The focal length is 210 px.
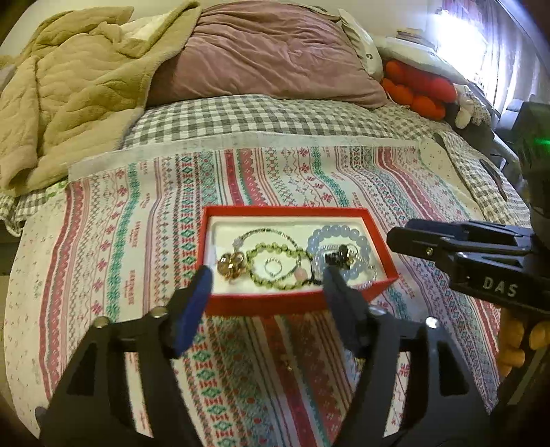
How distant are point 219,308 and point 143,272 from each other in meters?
0.100

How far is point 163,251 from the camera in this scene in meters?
0.215

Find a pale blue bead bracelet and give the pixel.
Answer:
(338, 231)

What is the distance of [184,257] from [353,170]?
0.323 m

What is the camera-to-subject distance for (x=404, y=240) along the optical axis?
0.408ft

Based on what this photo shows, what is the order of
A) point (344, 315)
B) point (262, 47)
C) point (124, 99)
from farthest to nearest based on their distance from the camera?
1. point (262, 47)
2. point (124, 99)
3. point (344, 315)

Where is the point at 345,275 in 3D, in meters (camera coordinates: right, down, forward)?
(0.073, 0.053, 0.178)

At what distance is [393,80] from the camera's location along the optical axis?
673 millimetres

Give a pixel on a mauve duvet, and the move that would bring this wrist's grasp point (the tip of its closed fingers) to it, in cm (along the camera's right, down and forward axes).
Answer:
(268,55), offset (0.7, -49.0, 34.0)

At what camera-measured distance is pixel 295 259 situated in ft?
0.622

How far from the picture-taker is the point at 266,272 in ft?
0.588

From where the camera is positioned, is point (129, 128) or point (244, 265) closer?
point (244, 265)

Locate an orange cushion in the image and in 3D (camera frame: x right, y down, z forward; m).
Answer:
(416, 86), at (0.637, -0.553, 0.594)

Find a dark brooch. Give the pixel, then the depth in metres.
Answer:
(338, 255), 0.185 metres

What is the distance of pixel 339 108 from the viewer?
1.606 feet

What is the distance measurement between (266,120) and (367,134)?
0.780 feet

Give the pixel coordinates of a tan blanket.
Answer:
(69, 102)

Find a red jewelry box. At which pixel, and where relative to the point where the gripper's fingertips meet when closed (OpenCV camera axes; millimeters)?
(292,304), offset (22, 36, 30)

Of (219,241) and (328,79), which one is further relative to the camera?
(328,79)

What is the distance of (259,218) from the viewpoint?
21.0 centimetres

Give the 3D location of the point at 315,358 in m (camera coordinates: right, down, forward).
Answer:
(0.045, 0.129, 0.157)

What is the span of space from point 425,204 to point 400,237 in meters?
0.274

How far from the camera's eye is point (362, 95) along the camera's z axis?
0.579 meters
